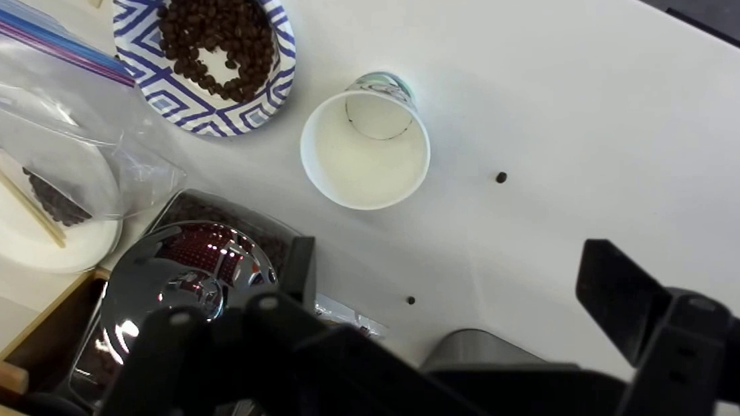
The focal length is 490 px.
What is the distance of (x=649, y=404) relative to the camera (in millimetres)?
77

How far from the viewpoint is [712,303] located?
118 mm

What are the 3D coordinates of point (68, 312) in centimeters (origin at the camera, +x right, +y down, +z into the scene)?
(-32.2, 11.2, 51.5)

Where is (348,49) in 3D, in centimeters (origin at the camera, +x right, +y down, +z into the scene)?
(-1.8, -13.4, 41.3)

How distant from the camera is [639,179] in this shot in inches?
17.25

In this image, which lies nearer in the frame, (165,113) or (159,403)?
(159,403)

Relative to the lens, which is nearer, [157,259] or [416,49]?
[157,259]

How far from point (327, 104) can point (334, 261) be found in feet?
0.781

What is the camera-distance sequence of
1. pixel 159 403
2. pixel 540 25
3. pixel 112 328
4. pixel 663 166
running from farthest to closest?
pixel 663 166 → pixel 540 25 → pixel 112 328 → pixel 159 403

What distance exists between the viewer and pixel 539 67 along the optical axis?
40.2cm

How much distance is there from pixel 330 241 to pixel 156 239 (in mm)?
188

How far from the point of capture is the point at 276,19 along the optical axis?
0.371 meters

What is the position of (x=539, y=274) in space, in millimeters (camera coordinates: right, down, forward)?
(169, 67, 499)

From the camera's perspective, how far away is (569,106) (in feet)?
1.359

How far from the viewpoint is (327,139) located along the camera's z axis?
1.258ft

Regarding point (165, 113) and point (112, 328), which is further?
point (165, 113)

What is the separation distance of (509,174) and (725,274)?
226 millimetres

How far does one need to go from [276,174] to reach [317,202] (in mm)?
49

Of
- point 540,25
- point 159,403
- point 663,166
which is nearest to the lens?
point 159,403

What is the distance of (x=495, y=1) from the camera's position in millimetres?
382

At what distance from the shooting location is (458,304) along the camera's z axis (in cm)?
53.1

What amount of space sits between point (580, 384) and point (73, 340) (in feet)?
1.886

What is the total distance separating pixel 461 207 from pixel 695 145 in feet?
0.648
